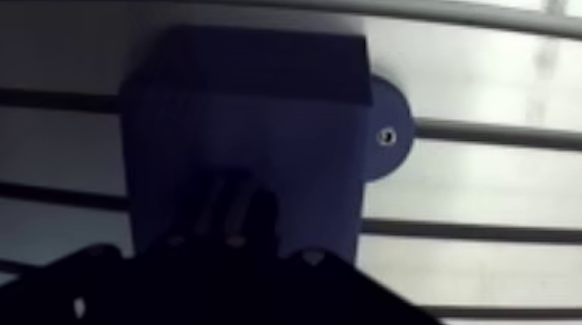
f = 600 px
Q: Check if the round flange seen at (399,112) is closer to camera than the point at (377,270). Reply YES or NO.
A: YES
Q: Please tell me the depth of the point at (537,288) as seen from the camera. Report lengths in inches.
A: 11 in
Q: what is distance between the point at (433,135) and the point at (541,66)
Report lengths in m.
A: 0.05 m
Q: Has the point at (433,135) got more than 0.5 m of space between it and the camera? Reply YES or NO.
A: NO
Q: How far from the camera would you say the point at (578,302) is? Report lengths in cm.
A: 28 cm
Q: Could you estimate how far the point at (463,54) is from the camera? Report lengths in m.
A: 0.23 m
